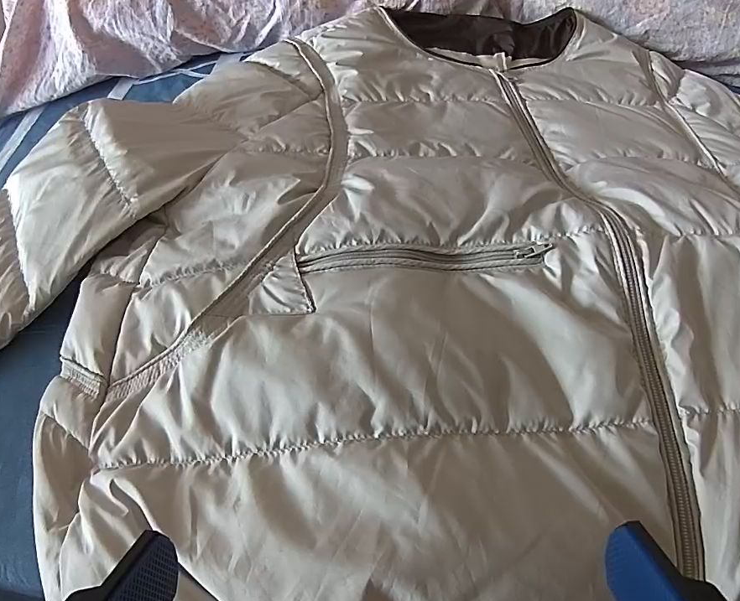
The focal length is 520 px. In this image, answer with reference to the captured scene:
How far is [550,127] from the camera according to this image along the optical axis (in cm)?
36.5

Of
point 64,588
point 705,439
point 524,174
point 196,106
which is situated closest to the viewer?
point 64,588

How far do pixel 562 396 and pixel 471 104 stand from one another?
10.39 inches

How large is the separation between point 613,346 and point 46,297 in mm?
331

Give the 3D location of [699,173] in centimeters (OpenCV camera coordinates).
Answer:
(22.7, -9.8, 30.4)

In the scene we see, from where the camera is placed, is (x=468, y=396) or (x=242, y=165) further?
(x=242, y=165)

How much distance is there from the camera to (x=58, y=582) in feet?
0.57

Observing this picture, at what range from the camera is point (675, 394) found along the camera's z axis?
0.671 feet

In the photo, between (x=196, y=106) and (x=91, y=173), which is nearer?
(x=91, y=173)

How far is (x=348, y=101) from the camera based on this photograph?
1.293ft

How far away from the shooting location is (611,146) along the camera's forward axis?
0.34 metres

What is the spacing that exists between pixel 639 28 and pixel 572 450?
1.602 feet

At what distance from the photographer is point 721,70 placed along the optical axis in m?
0.46

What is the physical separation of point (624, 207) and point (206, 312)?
230mm

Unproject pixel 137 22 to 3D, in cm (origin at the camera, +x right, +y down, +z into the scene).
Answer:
(-24.7, -30.8, 45.7)

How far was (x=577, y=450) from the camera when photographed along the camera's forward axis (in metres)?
0.19

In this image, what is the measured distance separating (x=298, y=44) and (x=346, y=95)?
105mm

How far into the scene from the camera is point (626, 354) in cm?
21.4

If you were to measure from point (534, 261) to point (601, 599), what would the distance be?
0.531 ft

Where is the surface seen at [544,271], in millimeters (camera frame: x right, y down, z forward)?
(86, -16, 247)

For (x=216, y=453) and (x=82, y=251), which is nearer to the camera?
(x=216, y=453)

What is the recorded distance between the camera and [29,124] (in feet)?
1.66

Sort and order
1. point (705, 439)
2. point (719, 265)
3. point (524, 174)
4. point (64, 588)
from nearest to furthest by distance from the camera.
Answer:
point (64, 588)
point (705, 439)
point (719, 265)
point (524, 174)
